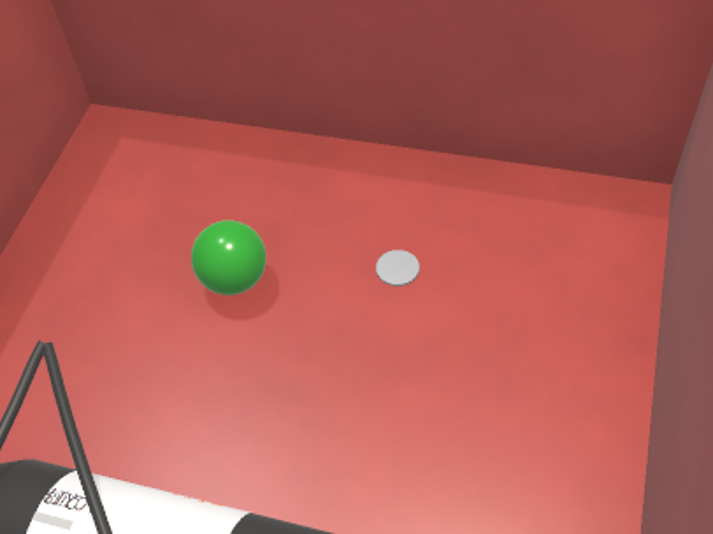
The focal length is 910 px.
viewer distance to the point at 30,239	56 cm
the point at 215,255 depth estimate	49 cm
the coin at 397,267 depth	53 cm
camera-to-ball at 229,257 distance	49 cm
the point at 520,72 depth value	52 cm
